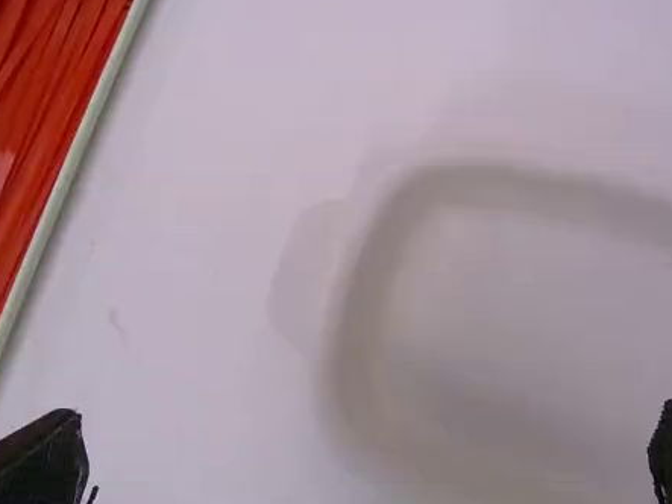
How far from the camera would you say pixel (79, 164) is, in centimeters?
Roughly 31.3 centimeters from the viewpoint.
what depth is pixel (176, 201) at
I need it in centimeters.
I'd estimate 30.1 centimeters.
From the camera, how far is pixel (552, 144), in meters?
It's 0.274 meters away.
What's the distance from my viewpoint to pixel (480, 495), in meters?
It's 0.251 meters away.
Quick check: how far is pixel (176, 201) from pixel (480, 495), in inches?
Estimated: 7.7 inches.
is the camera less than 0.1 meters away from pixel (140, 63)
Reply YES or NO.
NO
